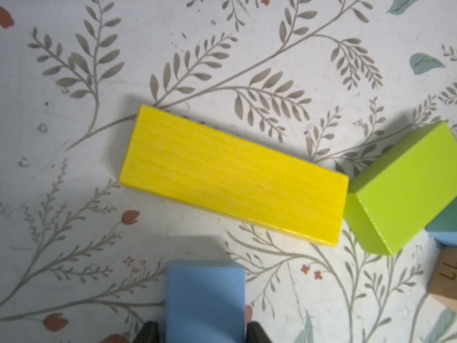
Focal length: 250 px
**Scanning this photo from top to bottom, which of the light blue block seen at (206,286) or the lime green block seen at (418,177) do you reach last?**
the light blue block

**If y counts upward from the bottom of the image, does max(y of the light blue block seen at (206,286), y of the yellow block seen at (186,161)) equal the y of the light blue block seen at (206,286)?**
no

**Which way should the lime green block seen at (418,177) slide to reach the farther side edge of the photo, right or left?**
left

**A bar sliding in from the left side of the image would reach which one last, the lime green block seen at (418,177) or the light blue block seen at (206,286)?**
the lime green block

